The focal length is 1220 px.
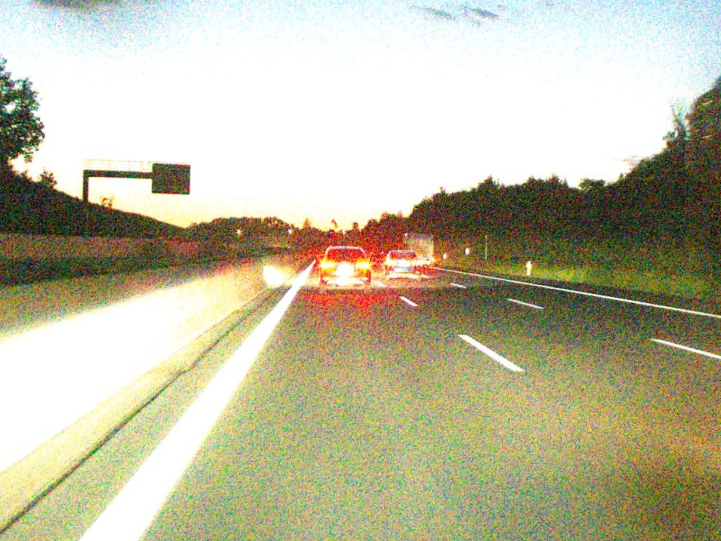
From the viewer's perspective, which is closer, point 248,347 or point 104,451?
point 104,451

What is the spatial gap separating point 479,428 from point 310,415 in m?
1.66

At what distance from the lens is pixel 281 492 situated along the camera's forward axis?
7693 mm

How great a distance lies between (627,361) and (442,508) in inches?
410

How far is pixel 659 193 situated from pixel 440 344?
203 ft

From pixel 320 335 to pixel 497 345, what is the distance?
378cm

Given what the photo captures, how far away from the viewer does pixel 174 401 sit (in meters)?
12.1

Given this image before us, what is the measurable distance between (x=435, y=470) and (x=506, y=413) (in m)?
3.04

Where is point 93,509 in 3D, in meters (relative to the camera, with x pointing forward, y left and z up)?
(7.09, 1.55, -1.32)

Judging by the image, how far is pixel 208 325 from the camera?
76.4 ft

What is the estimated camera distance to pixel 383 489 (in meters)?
7.80

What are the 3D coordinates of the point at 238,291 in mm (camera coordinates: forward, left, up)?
(33155, 3334, -531)

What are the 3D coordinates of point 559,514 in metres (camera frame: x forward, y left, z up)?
(7.16, -1.16, -1.35)

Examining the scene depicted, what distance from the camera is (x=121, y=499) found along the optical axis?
7.30 m

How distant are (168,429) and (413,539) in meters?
4.19

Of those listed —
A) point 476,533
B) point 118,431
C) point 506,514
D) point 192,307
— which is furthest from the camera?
point 192,307

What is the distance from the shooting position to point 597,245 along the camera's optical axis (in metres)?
77.6

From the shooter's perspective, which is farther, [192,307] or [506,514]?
[192,307]

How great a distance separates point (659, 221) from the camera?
71477 mm

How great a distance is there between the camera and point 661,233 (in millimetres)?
68035

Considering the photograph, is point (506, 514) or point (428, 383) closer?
point (506, 514)

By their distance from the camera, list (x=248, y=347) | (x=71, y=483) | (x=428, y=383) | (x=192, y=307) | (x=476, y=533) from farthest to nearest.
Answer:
(x=192, y=307), (x=248, y=347), (x=428, y=383), (x=71, y=483), (x=476, y=533)

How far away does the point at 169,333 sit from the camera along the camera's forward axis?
59.5 feet
